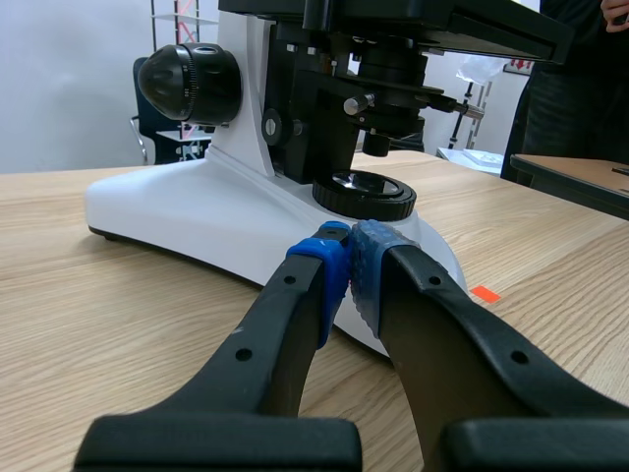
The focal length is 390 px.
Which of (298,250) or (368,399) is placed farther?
(368,399)

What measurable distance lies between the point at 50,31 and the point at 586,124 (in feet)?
4.937

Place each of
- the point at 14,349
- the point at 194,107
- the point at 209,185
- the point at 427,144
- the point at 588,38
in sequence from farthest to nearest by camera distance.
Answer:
the point at 427,144
the point at 588,38
the point at 209,185
the point at 194,107
the point at 14,349

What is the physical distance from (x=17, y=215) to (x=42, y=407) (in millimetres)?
222

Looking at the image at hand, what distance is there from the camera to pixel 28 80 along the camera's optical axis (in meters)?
1.015

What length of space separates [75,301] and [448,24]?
0.244 meters

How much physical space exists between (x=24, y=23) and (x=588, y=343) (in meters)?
1.322

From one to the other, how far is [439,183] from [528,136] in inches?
32.52

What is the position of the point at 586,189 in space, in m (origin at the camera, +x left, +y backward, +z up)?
(-0.525, -0.748, 0.105)

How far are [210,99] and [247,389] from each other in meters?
0.233

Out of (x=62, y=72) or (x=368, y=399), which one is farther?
(x=62, y=72)

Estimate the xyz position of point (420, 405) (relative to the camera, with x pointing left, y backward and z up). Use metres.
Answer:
(-0.025, -0.095, -0.040)

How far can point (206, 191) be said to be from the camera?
10.65 inches

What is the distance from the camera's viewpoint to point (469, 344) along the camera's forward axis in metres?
0.072

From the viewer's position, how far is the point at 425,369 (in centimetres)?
9.1

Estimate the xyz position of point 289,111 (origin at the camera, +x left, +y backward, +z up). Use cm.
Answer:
(1.7, -23.8, 8.1)

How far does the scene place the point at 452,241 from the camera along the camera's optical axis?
40.4cm

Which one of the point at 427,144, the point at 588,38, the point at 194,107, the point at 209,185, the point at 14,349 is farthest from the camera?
the point at 427,144

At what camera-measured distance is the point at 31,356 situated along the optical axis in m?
0.190

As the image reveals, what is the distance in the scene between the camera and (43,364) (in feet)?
0.613

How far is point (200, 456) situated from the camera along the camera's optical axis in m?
0.043

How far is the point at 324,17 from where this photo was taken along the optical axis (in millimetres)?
147

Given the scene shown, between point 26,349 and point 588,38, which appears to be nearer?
point 26,349
